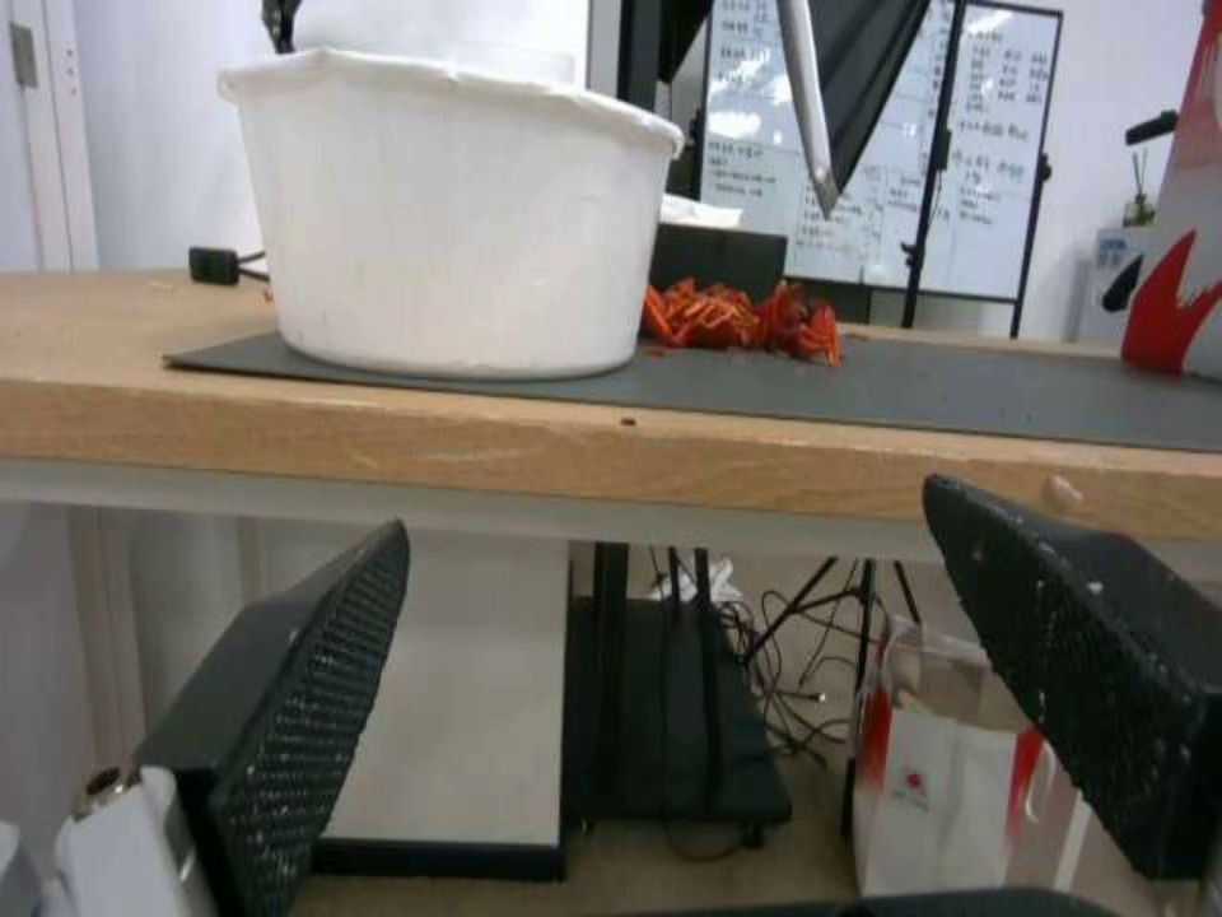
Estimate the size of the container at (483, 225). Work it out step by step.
Actual size ≈ 18.1 cm
Edge pixels: (255, 197), (652, 246)
Apparent size = √((652 - 255)² + (246 - 197)²) = 400 px
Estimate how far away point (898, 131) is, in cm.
247.5
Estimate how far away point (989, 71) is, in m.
2.454
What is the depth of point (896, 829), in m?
1.037
